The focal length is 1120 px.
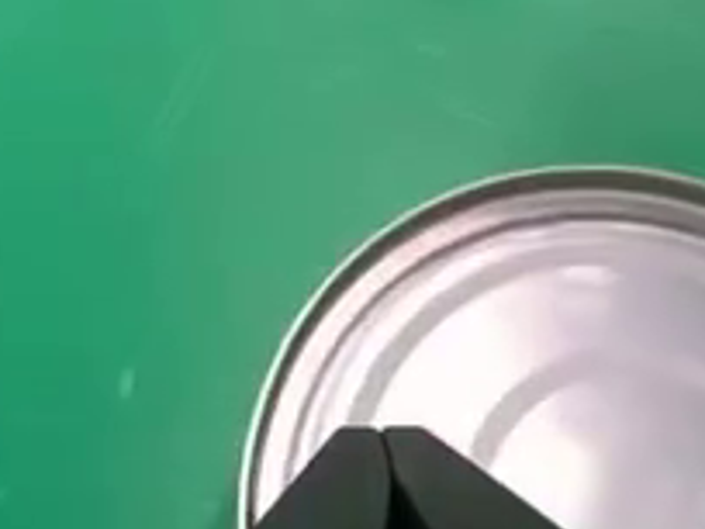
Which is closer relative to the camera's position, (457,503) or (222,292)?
(457,503)

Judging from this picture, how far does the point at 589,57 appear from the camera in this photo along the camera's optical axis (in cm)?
17.4

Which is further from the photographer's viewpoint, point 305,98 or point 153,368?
point 305,98

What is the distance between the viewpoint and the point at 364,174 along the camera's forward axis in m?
0.158

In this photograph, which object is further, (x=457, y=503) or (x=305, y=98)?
(x=305, y=98)

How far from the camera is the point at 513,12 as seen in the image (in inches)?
6.95

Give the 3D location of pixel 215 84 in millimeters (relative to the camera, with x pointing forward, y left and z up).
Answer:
(162, 20, 26)

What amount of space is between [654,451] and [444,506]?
0.160 feet

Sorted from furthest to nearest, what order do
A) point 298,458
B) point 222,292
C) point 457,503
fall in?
1. point 222,292
2. point 298,458
3. point 457,503

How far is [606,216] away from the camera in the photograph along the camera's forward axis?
140 mm

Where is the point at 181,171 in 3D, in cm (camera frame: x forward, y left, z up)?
(15.4, 2.4, 1.3)

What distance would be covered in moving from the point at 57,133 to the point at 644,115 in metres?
0.086

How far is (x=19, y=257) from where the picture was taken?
0.472 ft

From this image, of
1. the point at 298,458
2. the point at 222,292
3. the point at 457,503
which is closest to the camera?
the point at 457,503

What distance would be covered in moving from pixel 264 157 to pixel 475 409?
5.1cm

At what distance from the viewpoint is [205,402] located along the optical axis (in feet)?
0.452

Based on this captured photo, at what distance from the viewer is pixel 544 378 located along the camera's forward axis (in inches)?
5.06

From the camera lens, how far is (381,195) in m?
0.157

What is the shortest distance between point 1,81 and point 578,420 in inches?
3.60

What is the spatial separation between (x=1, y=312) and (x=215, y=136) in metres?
0.039

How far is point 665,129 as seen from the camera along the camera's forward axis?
0.168 meters

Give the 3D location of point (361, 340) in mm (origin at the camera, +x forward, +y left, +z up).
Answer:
(130, -1, -9)

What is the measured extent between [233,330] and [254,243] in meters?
0.013
